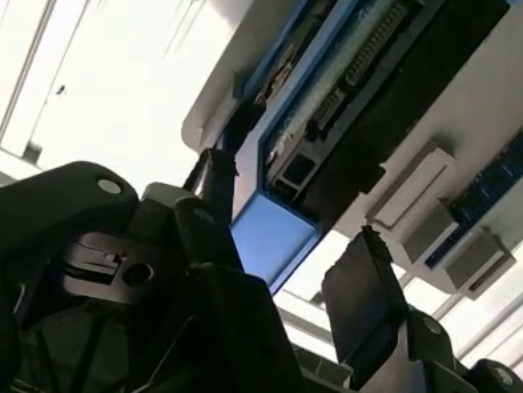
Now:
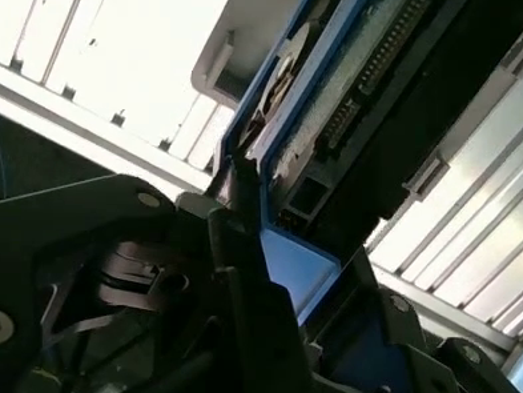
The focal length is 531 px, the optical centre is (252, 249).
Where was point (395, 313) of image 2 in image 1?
on the gripper
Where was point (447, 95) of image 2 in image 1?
moved
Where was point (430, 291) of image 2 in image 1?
hidden
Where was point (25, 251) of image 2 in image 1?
on the gripper
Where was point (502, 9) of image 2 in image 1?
moved
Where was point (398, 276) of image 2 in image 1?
hidden
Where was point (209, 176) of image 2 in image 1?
hidden
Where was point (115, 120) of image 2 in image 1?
hidden
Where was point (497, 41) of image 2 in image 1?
moved
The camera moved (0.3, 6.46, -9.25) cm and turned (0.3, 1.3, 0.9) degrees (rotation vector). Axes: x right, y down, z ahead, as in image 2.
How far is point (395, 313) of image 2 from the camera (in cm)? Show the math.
Same point in image 1: it moves with the camera, so can't triangulate
Depth ≈ 11.8 cm
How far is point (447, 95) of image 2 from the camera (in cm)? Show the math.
Same point in image 1: it moved, so can't triangulate
Depth ≈ 10.5 cm
